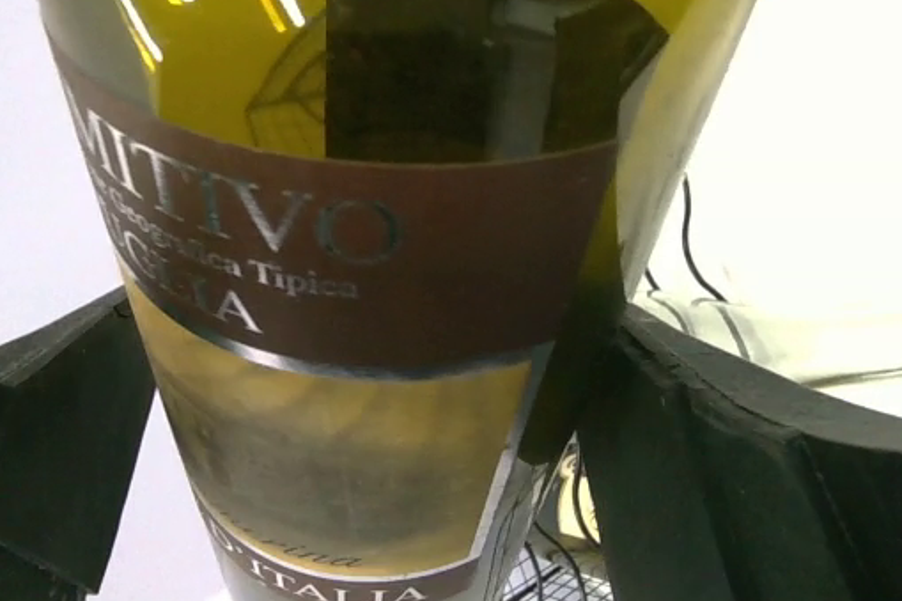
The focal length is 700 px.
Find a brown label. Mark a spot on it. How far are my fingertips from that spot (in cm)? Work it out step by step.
Where the fingertips would meet: at (364, 296), depth ≈ 14.9 cm
Brown label: at (305, 263), depth ≈ 6.8 cm
Forward = object depth - fingertip depth = 6.8 - 14.9 = -8.1 cm
Right of the fingertips ≈ -0.2 cm
Down from the fingertips ≈ -1.3 cm
Straight-line distance = √(forward² + right² + down²) = √((-8.1)² + (-0.2)² + (-1.3)²) = 8.2 cm
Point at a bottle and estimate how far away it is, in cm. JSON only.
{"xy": [392, 32], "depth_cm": 5.7}
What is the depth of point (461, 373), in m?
0.078
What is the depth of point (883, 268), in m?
0.300
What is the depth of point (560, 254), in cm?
7.2
